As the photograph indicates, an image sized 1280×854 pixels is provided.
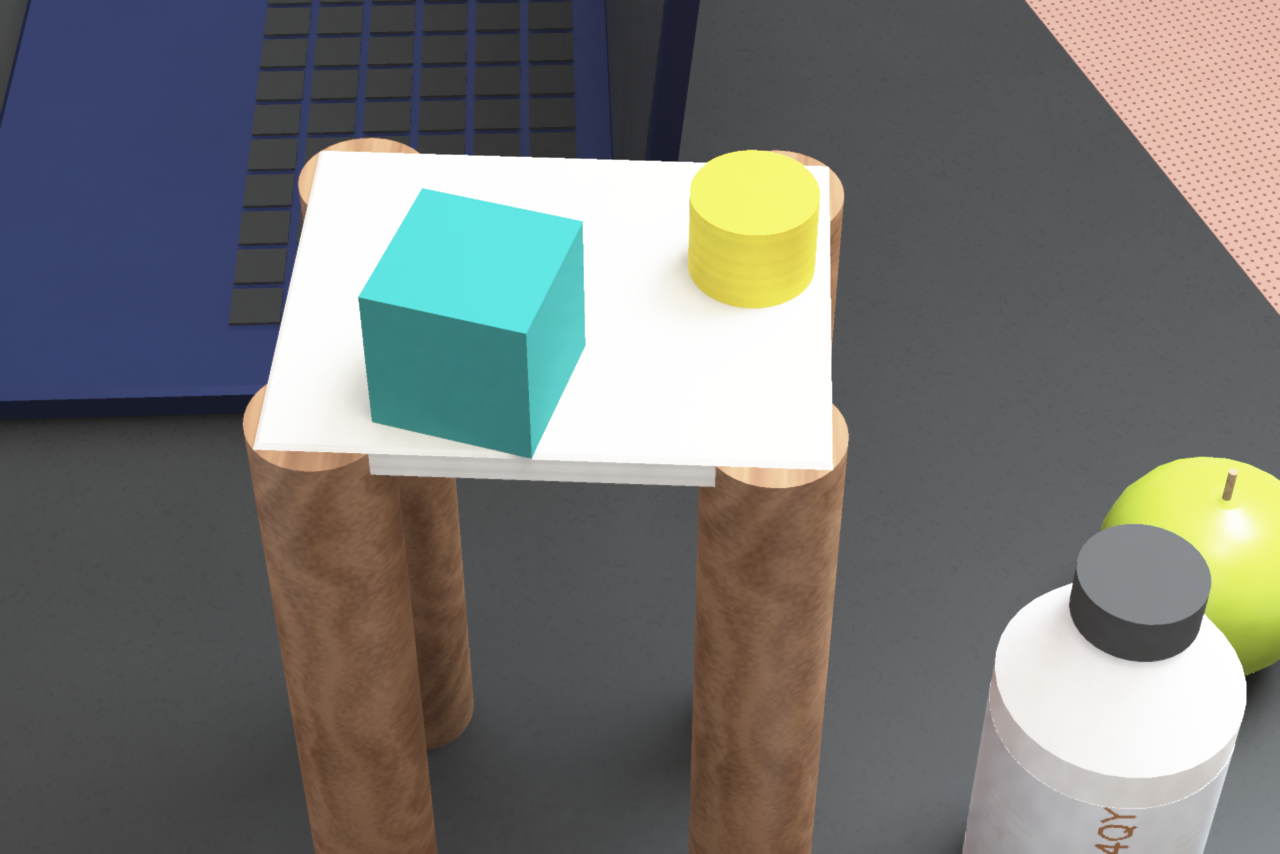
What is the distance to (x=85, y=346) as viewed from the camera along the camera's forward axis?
2.434ft

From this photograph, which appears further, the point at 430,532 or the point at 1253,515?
the point at 1253,515

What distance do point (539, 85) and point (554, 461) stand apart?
39.1 centimetres

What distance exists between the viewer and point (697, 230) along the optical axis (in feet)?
1.596

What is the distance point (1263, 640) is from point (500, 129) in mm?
324

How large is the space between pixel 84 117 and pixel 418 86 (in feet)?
0.379

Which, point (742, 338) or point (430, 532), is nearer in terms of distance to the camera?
point (742, 338)

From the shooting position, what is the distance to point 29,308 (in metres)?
0.754

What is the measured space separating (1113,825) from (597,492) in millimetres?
216

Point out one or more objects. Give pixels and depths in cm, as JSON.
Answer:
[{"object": "cube", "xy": [474, 321], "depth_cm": 44.1}]

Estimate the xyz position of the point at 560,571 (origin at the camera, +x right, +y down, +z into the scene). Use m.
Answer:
(-0.023, 0.042, 0.693)

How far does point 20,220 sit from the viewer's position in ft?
2.573

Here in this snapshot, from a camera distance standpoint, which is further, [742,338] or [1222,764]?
[1222,764]

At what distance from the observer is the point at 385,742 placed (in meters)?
0.527

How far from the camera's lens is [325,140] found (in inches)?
31.97

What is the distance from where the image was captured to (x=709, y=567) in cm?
48.5

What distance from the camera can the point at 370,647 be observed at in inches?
19.80

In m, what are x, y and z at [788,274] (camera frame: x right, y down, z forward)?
(0.030, -0.031, 0.488)
